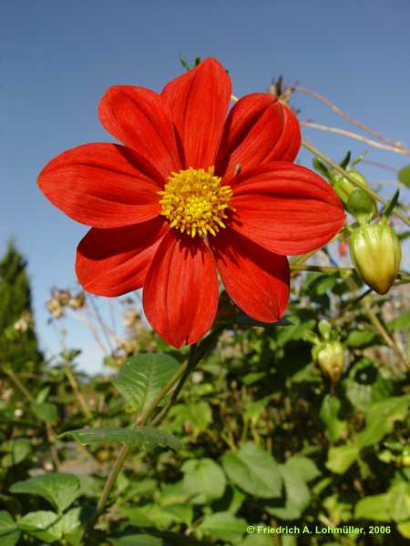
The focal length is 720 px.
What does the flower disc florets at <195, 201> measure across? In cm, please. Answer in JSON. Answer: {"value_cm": 2.3}
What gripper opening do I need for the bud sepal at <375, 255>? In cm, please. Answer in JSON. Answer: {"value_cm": 1.4}
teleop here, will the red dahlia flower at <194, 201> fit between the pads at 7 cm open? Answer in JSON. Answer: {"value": false}
